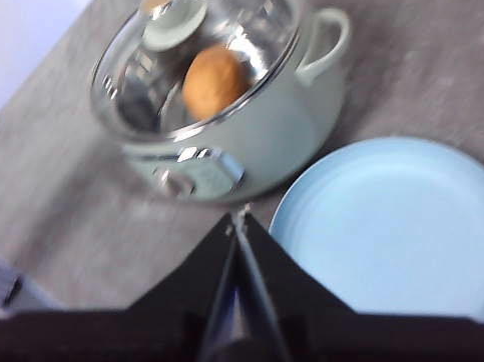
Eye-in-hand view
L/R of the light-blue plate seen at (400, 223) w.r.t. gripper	right
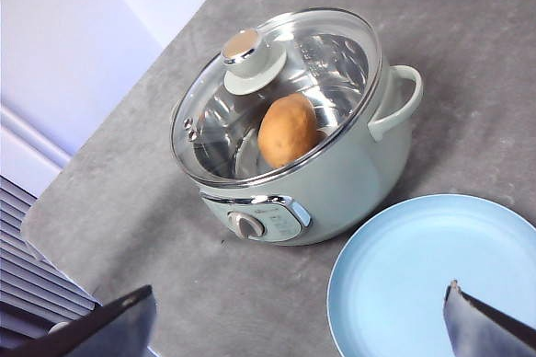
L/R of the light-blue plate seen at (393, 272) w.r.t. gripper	right
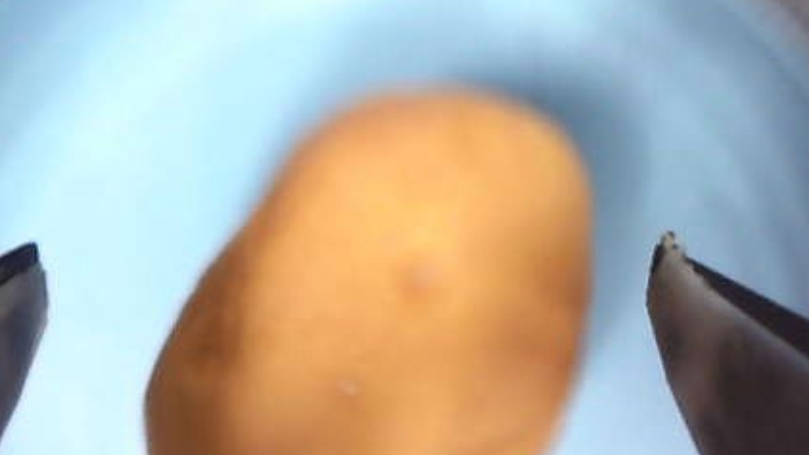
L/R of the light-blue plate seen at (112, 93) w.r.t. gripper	left
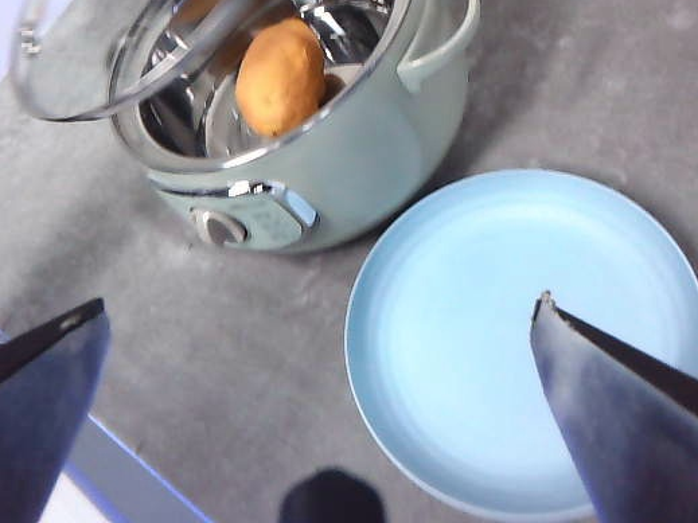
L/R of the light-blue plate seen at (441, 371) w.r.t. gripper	right
